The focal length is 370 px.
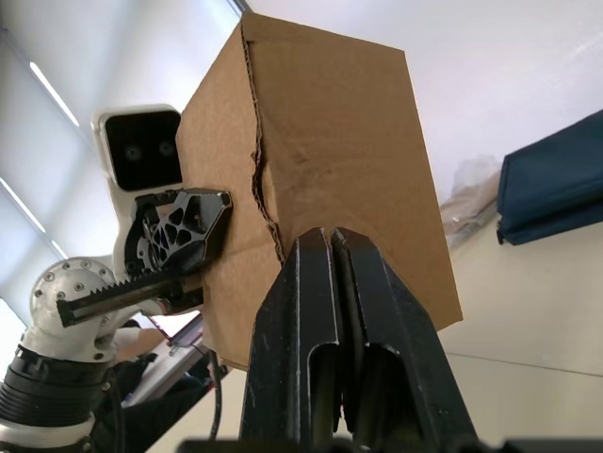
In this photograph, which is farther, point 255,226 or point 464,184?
point 464,184

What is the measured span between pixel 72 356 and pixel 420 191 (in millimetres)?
231

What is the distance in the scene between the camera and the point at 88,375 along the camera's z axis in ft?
0.78

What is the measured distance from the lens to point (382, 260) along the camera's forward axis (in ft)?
0.25

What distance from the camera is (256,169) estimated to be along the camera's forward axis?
0.349 feet

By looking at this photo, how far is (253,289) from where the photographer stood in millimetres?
119

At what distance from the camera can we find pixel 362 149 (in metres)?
0.12

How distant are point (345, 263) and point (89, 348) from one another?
22.8 cm

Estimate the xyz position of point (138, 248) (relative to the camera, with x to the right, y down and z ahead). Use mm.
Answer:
(-85, 13, 190)

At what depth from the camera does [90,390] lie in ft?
0.79

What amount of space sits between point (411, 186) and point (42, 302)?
23.6cm

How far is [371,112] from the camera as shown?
12.8 centimetres

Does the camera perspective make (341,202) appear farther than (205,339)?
No

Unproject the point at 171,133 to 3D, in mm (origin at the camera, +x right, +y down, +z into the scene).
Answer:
(-72, -49, 202)

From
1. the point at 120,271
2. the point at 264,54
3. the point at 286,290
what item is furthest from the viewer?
the point at 120,271

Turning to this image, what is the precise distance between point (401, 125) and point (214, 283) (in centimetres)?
9.7

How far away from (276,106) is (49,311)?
8.30 inches

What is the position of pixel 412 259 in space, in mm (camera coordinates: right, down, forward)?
(38, 13, 130)

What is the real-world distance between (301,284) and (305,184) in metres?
0.04

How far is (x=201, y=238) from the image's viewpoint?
137mm

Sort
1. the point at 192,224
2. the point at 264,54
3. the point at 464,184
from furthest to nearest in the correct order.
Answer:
1. the point at 464,184
2. the point at 192,224
3. the point at 264,54

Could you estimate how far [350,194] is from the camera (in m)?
0.12
